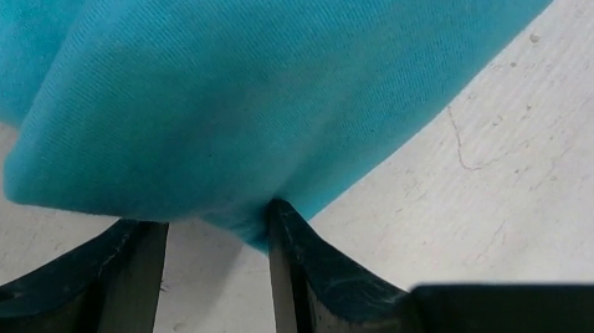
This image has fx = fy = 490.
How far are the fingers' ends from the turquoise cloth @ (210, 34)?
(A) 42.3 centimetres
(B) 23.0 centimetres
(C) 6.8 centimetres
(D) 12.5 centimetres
C
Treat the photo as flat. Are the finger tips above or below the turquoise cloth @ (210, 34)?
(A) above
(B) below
B
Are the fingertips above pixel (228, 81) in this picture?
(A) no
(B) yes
A
